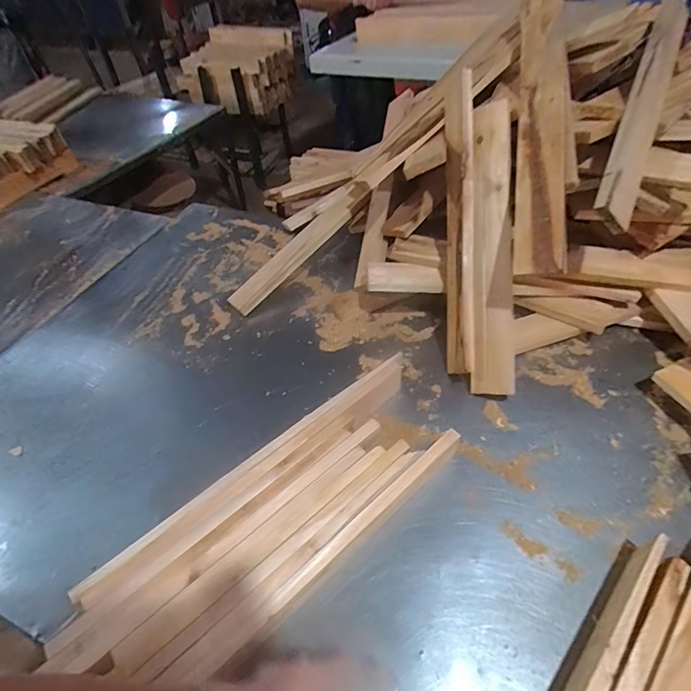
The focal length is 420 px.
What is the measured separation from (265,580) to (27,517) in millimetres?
441

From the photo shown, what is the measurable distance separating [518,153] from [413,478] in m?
0.540

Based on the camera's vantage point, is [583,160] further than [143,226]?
No

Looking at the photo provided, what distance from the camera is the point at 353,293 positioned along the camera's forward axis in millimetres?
934

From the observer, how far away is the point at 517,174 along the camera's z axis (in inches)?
26.35

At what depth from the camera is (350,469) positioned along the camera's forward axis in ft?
1.956

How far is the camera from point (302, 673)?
38.6cm

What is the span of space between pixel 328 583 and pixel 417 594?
0.388ft

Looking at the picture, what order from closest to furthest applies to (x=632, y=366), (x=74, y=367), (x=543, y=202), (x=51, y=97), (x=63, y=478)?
(x=543, y=202)
(x=63, y=478)
(x=632, y=366)
(x=74, y=367)
(x=51, y=97)

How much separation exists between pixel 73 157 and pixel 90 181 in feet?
0.454

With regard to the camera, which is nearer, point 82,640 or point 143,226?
point 82,640

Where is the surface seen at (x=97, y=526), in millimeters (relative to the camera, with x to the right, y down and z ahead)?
(-386, 282, 652)

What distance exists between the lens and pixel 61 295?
1.078 metres

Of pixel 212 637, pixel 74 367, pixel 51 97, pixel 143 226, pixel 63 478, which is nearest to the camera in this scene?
pixel 212 637

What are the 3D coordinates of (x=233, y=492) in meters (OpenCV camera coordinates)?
(-0.158, 0.207, 0.589)

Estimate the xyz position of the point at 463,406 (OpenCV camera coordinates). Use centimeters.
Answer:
(20.6, 10.6, 73.1)

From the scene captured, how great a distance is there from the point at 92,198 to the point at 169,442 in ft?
4.902

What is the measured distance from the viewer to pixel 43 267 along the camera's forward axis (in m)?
1.151

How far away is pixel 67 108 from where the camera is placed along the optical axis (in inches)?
85.12

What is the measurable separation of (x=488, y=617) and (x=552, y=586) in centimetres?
9.4

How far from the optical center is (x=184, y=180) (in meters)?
2.171

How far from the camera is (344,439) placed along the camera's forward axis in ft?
2.062

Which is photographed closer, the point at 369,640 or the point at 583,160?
the point at 369,640
